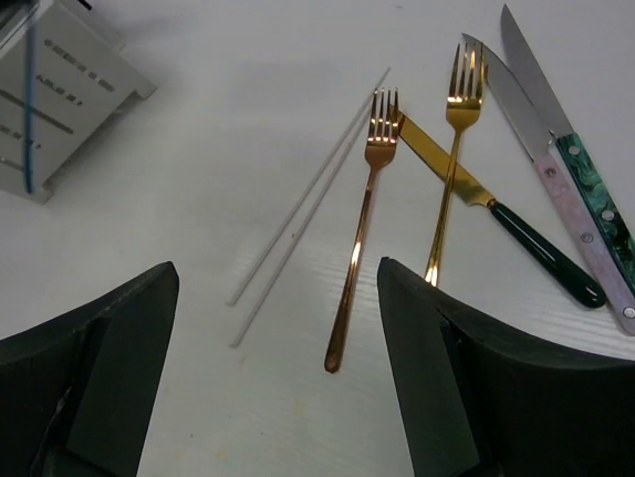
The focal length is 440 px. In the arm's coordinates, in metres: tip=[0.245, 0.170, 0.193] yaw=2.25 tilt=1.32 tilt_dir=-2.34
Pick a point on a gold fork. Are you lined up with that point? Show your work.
Gold fork: at (362, 223)
Where the gripper would land if lowered straight down: (392, 337)
Error right in the picture ≈ -0.013 m
Error up in the picture ≈ 0.083 m
Picture right, in the arm's axes = (cos(yaw), sin(yaw)) = (cos(2.25), sin(2.25)) = (-0.628, 0.778)
Picture up, in the arm's axes = (-sin(yaw), cos(yaw)) = (-0.778, -0.628)
Move = error right × picture right + error up × picture up = -0.013 × (-0.628, 0.778) + 0.083 × (-0.778, -0.628) = (-0.056, -0.062) m
New position = tip + move = (0.245, 0.170) + (-0.056, -0.062) = (0.189, 0.108) m
Distance to move = √((-0.056)² + (-0.062)²) = 0.084 m
Lined up (within 0.02 m)? 0.084 ≥ 0.02, so no
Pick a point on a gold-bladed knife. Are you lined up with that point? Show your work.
Gold-bladed knife: at (489, 206)
Where the gripper would land if lowered straight down: (392, 337)
Error right in the picture ≈ 0.073 m
Error up in the picture ≈ 0.078 m
Picture right, in the arm's axes = (cos(yaw), sin(yaw)) = (cos(2.25), sin(2.25)) = (-0.628, 0.778)
Picture up, in the arm's axes = (-sin(yaw), cos(yaw)) = (-0.778, -0.628)
Move = error right × picture right + error up × picture up = 0.073 × (-0.628, 0.778) + 0.078 × (-0.778, -0.628) = (-0.107, 0.008) m
New position = tip + move = (0.245, 0.170) + (-0.107, 0.008) = (0.138, 0.178) m
Distance to move = √((-0.107)² + 0.008²) = 0.107 m
Lined up (within 0.02 m)? 0.107 ≥ 0.02, so no
